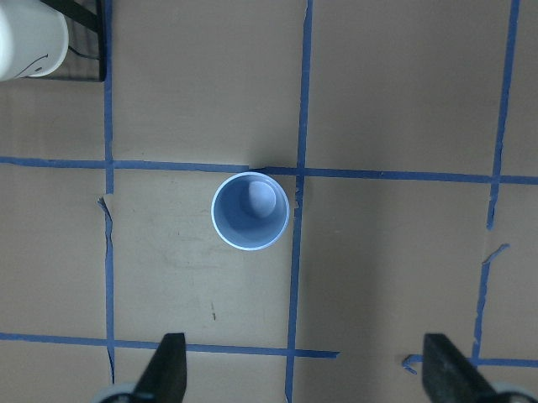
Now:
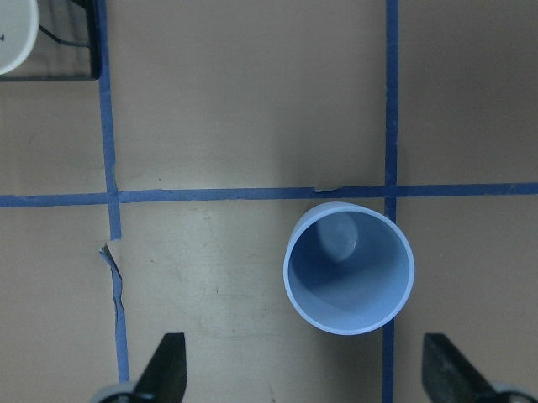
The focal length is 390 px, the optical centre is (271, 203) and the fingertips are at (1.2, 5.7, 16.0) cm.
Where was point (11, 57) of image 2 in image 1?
[50, 68]
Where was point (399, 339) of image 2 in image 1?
[303, 274]
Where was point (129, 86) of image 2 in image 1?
[124, 88]
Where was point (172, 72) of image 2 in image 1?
[155, 80]
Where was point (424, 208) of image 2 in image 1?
[322, 185]
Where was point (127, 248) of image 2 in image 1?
[117, 200]
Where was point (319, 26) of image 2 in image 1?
[257, 54]
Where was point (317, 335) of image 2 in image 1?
[246, 268]
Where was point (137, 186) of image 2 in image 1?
[126, 157]
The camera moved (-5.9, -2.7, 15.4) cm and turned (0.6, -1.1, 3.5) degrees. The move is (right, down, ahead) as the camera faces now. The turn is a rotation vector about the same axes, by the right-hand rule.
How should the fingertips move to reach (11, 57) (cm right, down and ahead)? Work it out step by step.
In image 1: (50, 68)
Lens distortion: small
With the camera's turn undone = (50, 68) rotated by (-0.6, 1.1, -3.5) degrees = (53, 87)
Shift in x = 53 - 11 = 42 px
Pixels from centre = 53 - 271 = -218 px
Depth = (focal length * move right - pixels from centre * move ahead) / shift = (390 * (-5.9) - (-218) * 15.4) / 42 = (-2301 - (-3357.2)) / 42 = 1056.2 / 42 = 25.1 cm
Right of the camera = (x - centre x) * depth / focal length = (11 - 271) * 25.1 / 390 = -16.7 cm
Down from the camera = (y - centre y) * depth / focal length = (57 - 203) * 25.1 / 390 = -9.4 cm
From the fingertips = (right, down, depth) - fingertips = (-16.7, -9.4, 25.1) - (1.2, 5.7, 16.0) = (-17.9, -15.1, 9.1) cm
Between the fingers? no
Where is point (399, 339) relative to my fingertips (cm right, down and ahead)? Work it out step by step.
In image 1: (303, 274)
Lens distortion: small
With the camera's turn undone = (303, 274) rotated by (-0.6, 1.1, -3.5) degrees = (315, 276)
Shift in x = 315 - 399 = -84 px
Pixels from centre = 315 - 271 = 44 px
Depth = (focal length * move right - pixels from centre * move ahead) / shift = (390 * (-5.9) - 44 * 15.4) / (-84) = (-2301 - 677.6) / (-84) = -2978.6 / (-84) = 35.5 cm
Right of the camera = (x - centre x) * depth / focal length = (399 - 271) * 35.5 / 390 = 11.7 cm
Down from the camera = (y - centre y) * depth / focal length = (339 - 203) * 35.5 / 390 = 12.4 cm
From the fingertips = (right, down, depth) - fingertips = (11.7, 12.4, 35.5) - (1.2, 5.7, 16.0) = (10.5, 6.7, 19.5) cm
Between the fingers? no
